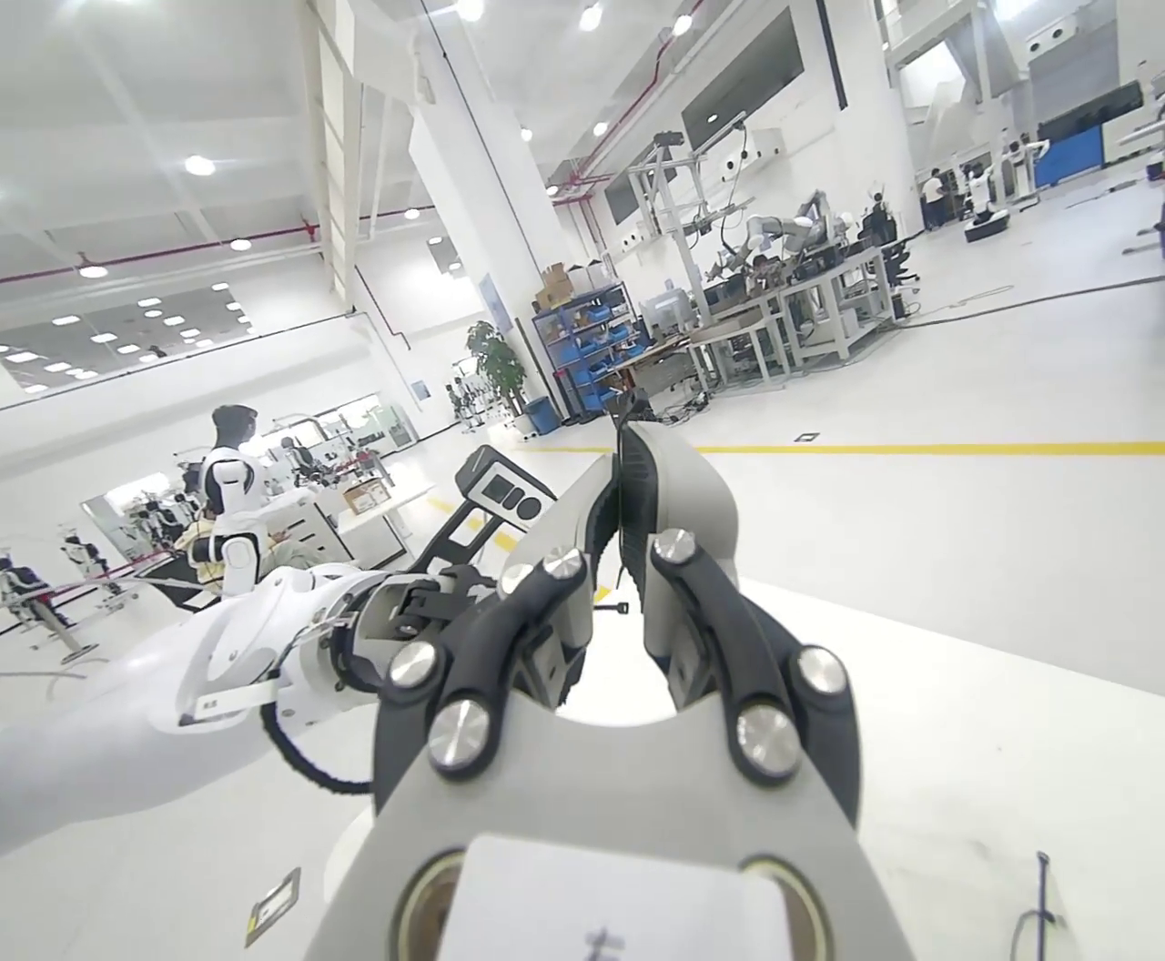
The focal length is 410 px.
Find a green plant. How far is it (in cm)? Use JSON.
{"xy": [499, 365], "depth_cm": 562.4}
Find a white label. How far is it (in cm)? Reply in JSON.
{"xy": [528, 899], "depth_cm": 4.5}
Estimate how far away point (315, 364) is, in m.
6.547
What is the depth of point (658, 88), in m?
6.545
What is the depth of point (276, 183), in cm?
595.8
